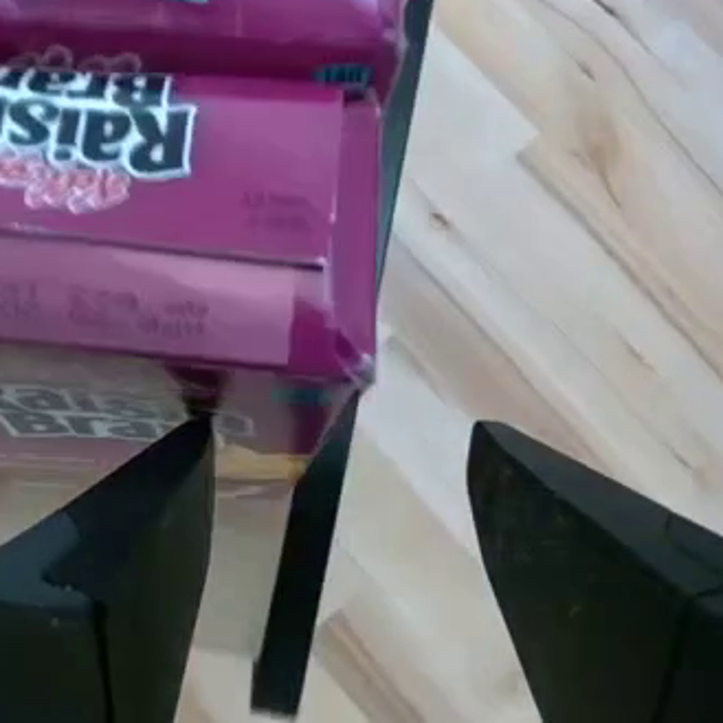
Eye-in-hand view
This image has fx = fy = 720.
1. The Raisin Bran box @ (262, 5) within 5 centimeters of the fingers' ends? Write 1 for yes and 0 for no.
0
